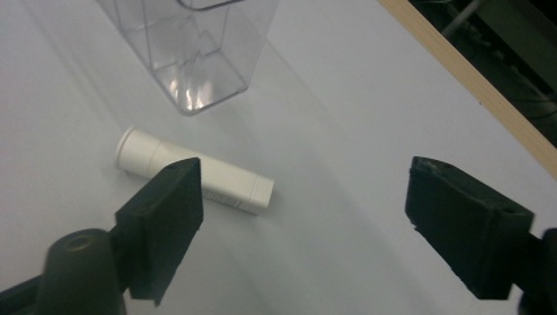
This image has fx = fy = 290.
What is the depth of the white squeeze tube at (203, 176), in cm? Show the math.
Real size: about 8.7 cm
Edges: (118, 145), (268, 201)
Apparent size = sqrt((268 - 118)^2 + (201 - 145)^2) = 160 px
Depth = focal length * real size / apparent size = 290 * 8.7 / 160 = 15.8 cm
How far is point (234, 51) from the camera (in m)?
0.168
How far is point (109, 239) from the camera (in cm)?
6.1
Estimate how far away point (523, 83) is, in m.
1.684
